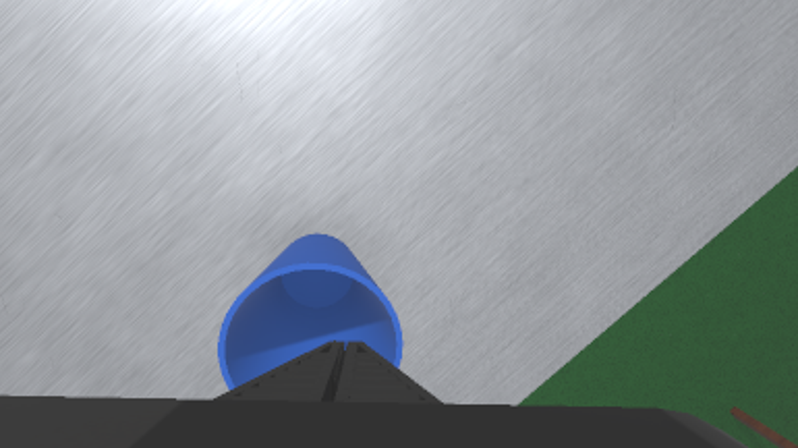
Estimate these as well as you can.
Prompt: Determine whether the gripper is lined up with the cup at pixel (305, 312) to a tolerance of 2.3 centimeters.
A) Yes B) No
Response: B

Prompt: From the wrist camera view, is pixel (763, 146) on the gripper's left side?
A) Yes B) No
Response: B

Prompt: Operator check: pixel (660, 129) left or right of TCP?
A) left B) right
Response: B

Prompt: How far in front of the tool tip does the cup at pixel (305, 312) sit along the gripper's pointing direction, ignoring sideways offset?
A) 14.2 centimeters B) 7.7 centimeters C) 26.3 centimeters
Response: A

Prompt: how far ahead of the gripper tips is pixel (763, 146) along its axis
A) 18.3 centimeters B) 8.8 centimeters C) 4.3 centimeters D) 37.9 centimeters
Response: A

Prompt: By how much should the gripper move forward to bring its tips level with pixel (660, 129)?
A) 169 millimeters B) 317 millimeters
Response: A

